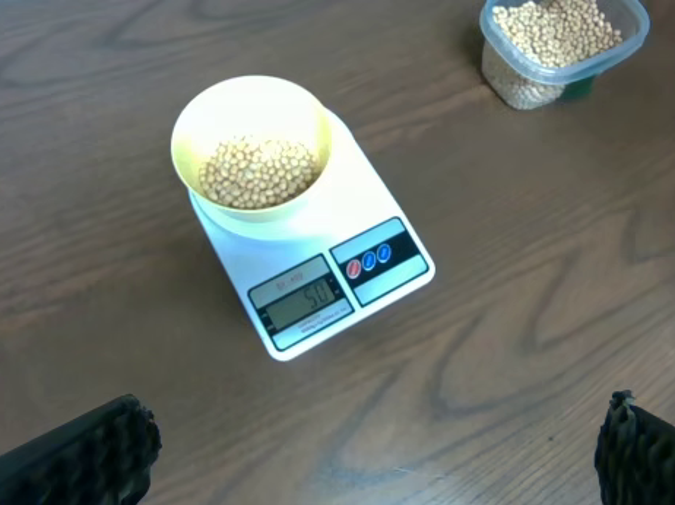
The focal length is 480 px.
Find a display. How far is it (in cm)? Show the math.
Position in the image: (311, 297)
Opposite edges: (270, 319), (329, 288)
Apparent span = √((329 − 270)² + (319 − 288)²) = 67 px
Actual span ≈ 5.2 cm
Distance = focal length × actual span ÷ apparent span = 480 × 5.2 ÷ 67 = 37.3 cm
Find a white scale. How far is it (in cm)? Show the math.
Position in the image: (322, 264)
Opposite edges: (233, 281), (389, 192)
Apparent span = √((389 − 233)² + (281 − 192)²) = 180 px
Actual span ≈ 14.9 cm
Distance = focal length × actual span ÷ apparent span = 480 × 14.9 ÷ 180 = 39.7 cm
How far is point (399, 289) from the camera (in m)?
0.39
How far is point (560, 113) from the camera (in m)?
0.49
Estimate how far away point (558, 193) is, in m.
0.45
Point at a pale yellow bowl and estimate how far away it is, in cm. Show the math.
Position in the image: (263, 108)
Opposite edges: (171, 148), (329, 148)
Apparent span = 329 − 171 = 158 px
Actual span ≈ 11.6 cm
Distance = focal length × actual span ÷ apparent span = 480 × 11.6 ÷ 158 = 35.2 cm
